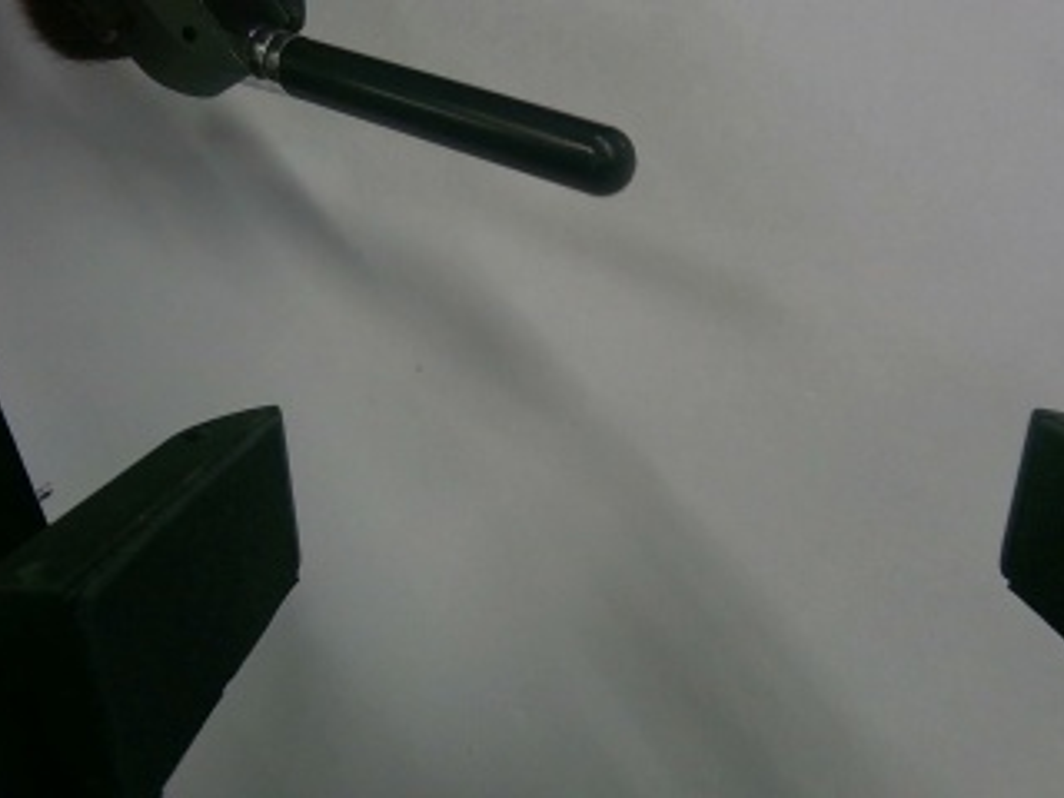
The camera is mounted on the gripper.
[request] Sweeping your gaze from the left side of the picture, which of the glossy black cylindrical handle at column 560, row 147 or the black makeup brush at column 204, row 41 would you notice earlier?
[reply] the black makeup brush
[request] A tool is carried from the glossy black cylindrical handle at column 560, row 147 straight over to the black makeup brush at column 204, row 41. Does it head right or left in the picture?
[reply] left
